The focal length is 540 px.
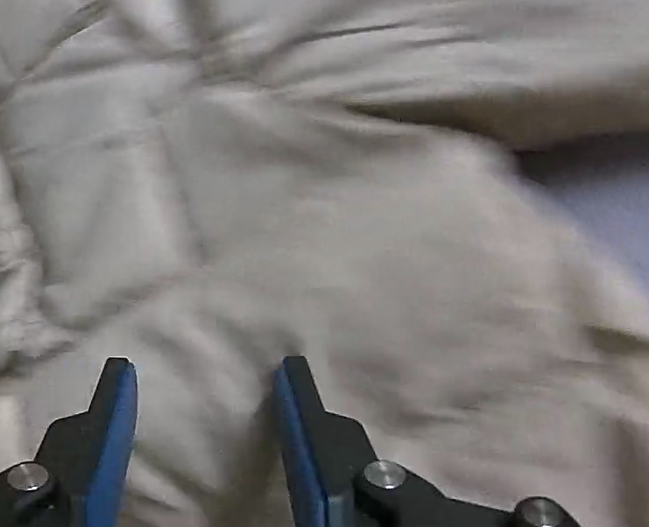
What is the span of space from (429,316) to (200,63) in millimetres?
106

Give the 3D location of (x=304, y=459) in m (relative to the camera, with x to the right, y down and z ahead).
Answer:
(-0.002, 0.033, 0.089)

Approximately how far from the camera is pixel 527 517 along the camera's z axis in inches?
2.88

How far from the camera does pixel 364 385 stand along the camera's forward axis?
0.424ft

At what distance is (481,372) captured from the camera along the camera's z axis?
0.12m

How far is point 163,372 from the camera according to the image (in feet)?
0.48

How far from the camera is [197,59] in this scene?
163 mm

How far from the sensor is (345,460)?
0.289 ft

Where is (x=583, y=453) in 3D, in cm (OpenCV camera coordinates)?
(6.1, 4.3, 10.9)

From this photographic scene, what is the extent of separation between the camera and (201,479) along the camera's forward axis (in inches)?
5.29

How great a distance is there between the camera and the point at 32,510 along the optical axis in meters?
0.07

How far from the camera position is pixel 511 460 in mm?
114

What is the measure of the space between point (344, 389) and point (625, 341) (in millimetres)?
69

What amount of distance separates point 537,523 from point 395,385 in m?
0.06

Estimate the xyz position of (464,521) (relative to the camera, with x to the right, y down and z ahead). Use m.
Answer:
(0.024, 0.040, 0.076)
